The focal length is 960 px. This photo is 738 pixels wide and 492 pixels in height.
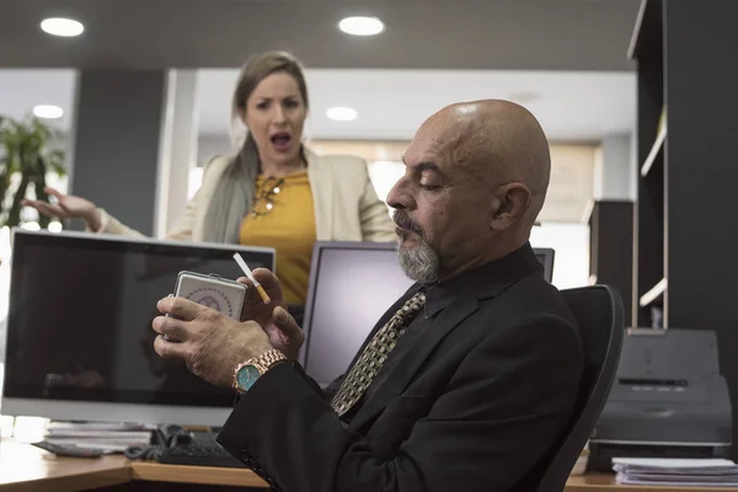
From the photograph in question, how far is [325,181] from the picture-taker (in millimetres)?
2371

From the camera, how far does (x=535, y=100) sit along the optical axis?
23.2 feet

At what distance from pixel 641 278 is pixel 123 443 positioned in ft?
5.99

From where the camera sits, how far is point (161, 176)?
557 centimetres

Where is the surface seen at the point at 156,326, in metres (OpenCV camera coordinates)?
(-0.27, 0.10, 1.22)

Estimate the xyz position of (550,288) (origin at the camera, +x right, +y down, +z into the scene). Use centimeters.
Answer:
(24, 6, 126)

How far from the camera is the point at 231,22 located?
15.0 ft

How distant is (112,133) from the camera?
218 inches

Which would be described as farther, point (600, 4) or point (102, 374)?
point (600, 4)

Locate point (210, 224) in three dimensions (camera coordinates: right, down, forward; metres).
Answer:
(-0.39, -0.05, 2.36)

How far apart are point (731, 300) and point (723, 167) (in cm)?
32

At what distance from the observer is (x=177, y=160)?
18.9 feet

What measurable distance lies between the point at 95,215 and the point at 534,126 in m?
1.36

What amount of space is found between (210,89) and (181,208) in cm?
157

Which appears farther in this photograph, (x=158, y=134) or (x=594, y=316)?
(x=158, y=134)

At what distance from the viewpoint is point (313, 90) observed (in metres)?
7.04

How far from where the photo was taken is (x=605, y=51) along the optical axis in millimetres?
4859

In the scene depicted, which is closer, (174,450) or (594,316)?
(594,316)

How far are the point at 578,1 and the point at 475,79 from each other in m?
2.54

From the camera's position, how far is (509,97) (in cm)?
715

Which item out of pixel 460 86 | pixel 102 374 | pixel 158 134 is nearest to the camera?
pixel 102 374

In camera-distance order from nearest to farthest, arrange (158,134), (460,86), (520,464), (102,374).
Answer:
(520,464), (102,374), (158,134), (460,86)

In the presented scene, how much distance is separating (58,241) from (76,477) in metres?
0.63
